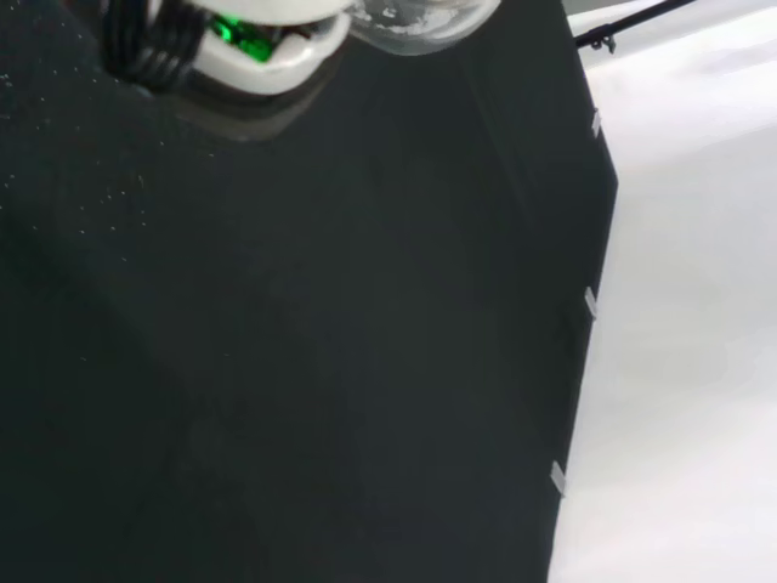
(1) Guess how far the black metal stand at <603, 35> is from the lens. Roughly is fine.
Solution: roughly 1.20 meters
